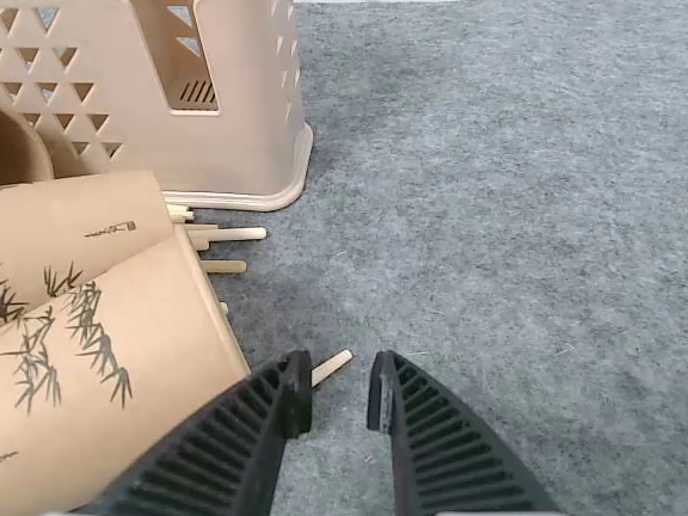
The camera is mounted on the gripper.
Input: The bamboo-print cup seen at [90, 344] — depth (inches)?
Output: about 5.7 inches
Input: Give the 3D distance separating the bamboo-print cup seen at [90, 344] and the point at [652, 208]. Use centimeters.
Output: about 24.8 centimeters
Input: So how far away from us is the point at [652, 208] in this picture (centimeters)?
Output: about 25.8 centimeters
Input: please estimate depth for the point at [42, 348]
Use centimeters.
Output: about 14.4 centimeters
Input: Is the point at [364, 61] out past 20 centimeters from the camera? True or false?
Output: true
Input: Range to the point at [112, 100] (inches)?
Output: about 9.0 inches
